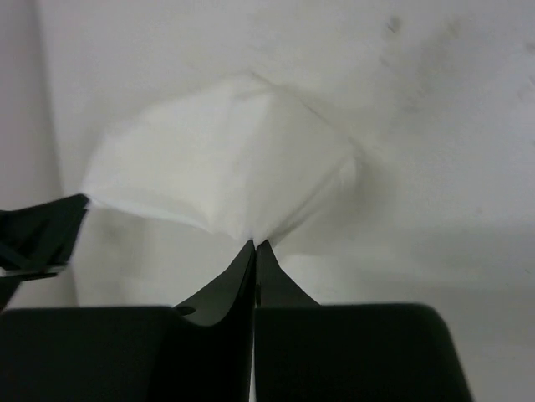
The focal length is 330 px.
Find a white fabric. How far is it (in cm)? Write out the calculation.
Position in the image: (232, 158)
Edge pixels: (207, 230), (248, 76)
Size in pixels = √((248 - 207)² + (230 - 76)²) = 159 px
Actual size ≈ 14.0 cm
Distance = focal length · actual size / size in pixels = 330 · 14.0 / 159 = 29.1 cm
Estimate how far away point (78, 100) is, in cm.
55.8
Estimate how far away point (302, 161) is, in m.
0.231
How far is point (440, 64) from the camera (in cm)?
16.6
